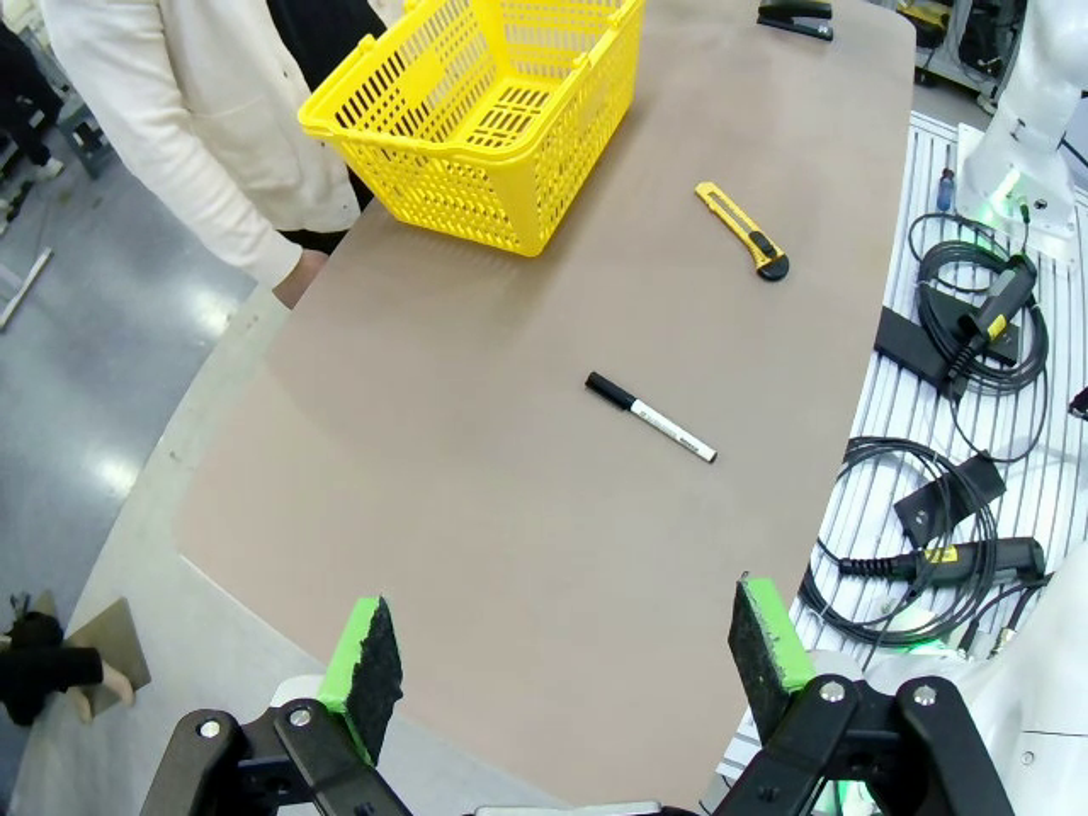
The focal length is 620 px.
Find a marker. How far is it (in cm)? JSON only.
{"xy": [599, 383], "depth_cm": 55.8}
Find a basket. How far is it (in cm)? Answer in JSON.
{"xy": [478, 114], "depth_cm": 73.1}
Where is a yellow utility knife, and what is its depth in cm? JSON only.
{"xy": [772, 264], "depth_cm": 57.9}
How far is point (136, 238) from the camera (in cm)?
216.8
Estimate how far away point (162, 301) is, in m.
1.97
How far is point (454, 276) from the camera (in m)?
0.64
